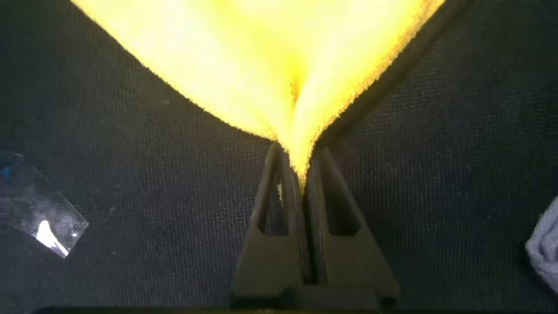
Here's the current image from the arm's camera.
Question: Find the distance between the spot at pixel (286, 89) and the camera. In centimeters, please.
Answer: 11.9 cm

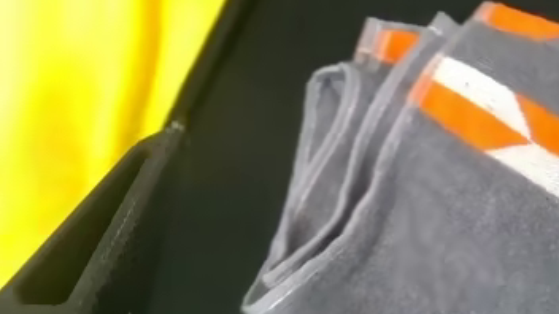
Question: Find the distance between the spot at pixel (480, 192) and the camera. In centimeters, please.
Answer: 21.5 cm

